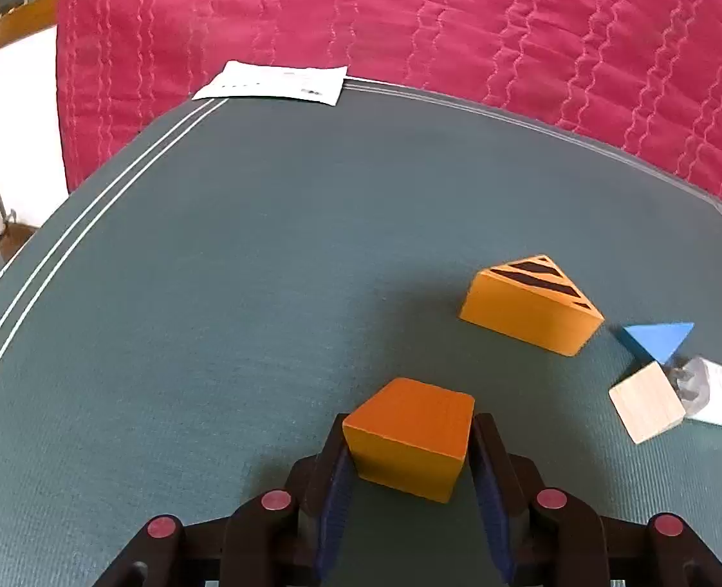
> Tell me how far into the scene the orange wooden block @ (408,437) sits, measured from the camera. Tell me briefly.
Seen from the camera, the orange wooden block @ (408,437) lies at a depth of 9.5 centimetres.
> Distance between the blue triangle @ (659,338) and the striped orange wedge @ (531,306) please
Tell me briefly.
Between the blue triangle @ (659,338) and the striped orange wedge @ (531,306), the distance is 6.9 centimetres.
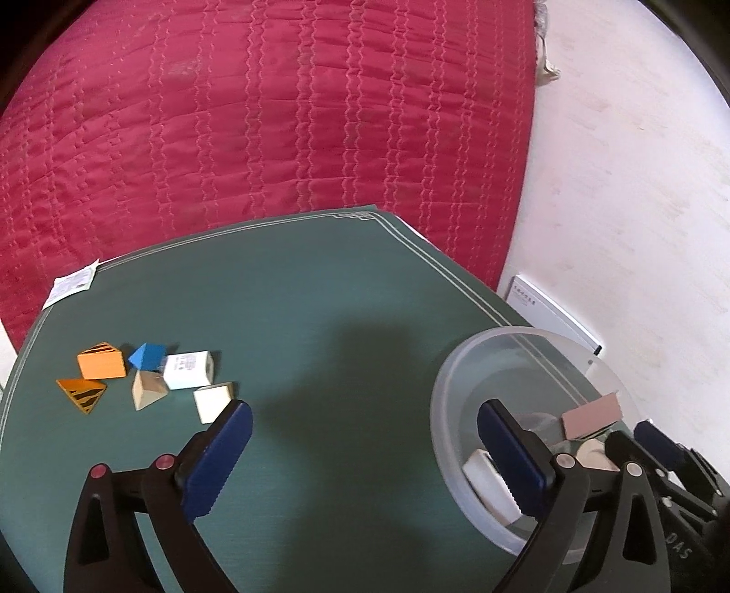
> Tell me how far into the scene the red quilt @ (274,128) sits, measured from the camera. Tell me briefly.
Seen from the camera, the red quilt @ (274,128) lies at a depth of 43.5 centimetres.
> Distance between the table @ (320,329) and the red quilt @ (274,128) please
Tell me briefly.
Between the table @ (320,329) and the red quilt @ (274,128), the distance is 43.0 centimetres.
